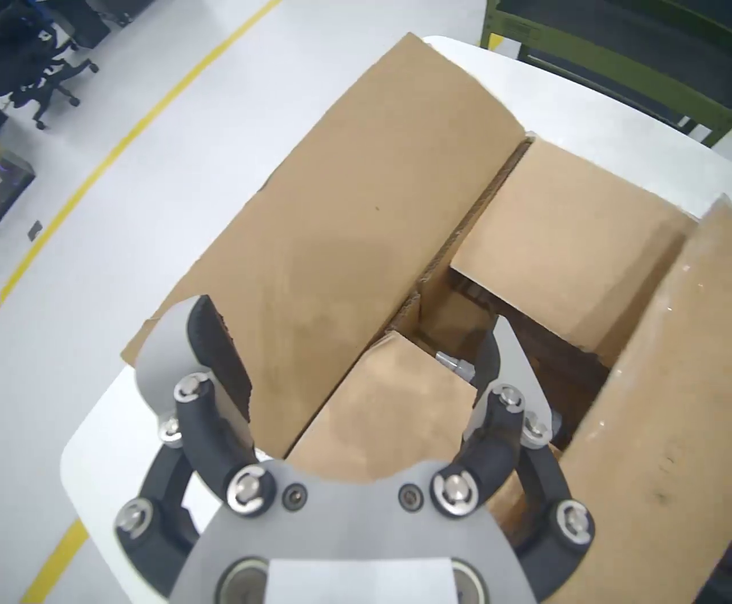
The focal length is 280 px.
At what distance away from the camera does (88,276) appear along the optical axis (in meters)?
1.31

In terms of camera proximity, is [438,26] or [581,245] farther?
[438,26]

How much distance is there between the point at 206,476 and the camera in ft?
0.21

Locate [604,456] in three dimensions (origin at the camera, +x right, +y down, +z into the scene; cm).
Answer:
(13.7, 8.3, 14.0)

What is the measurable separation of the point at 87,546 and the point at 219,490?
5.062ft

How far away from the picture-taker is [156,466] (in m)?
0.07

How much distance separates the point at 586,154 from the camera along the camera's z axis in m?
0.36

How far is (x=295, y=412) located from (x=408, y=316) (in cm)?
10.3

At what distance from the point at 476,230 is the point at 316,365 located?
0.16m

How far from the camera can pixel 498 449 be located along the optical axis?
67 millimetres

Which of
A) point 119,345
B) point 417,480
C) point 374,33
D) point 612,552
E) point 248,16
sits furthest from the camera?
point 248,16

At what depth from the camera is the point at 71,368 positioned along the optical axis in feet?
3.83

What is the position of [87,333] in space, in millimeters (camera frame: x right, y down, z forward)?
(-1259, 128, 1210)

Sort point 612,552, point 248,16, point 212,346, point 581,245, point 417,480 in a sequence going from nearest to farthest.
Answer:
point 417,480, point 212,346, point 612,552, point 581,245, point 248,16

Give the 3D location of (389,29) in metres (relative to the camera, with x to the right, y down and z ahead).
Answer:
(0.188, -1.526, 1.416)

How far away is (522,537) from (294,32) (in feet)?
7.68

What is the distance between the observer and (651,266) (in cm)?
17.5

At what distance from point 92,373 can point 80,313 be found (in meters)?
0.34

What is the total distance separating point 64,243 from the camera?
1.43 metres

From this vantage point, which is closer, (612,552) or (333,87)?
(612,552)

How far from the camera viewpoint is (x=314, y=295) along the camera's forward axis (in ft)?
0.57

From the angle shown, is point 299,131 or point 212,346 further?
point 299,131

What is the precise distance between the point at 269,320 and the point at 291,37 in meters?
2.19
